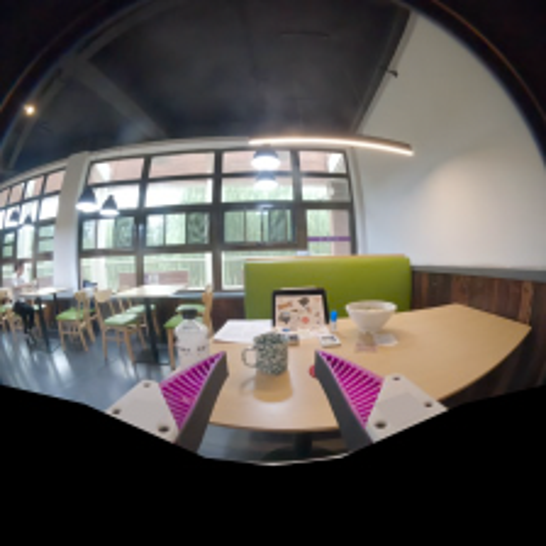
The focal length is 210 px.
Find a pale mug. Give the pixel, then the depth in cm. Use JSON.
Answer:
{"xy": [266, 357], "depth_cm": 49.3}

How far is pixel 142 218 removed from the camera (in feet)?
8.901

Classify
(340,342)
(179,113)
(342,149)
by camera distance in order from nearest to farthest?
(340,342), (179,113), (342,149)

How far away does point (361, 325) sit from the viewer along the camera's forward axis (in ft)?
2.348

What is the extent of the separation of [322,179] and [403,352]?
3020mm

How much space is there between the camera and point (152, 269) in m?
2.807

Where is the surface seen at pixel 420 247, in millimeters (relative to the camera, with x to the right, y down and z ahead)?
(1217, -203, 1459)

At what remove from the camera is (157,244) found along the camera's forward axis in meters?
2.797

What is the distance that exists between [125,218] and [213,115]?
2024 millimetres

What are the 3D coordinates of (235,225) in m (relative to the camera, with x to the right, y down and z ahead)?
(-0.555, -0.657, 2.943)

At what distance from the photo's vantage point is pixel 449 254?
1070 mm

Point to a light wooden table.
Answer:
[452,347]

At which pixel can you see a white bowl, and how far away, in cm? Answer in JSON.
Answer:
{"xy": [371, 318], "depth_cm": 67.8}

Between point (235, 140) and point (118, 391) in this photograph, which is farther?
point (235, 140)

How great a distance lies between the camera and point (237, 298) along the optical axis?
8.385 ft

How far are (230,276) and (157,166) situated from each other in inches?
83.75

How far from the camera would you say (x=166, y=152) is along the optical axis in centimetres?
262.4

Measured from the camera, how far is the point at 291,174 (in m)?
2.969

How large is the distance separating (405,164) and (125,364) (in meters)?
3.456

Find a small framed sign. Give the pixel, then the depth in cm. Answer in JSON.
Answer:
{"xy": [298, 308], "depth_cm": 91.1}

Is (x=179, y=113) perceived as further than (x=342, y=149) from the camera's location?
No
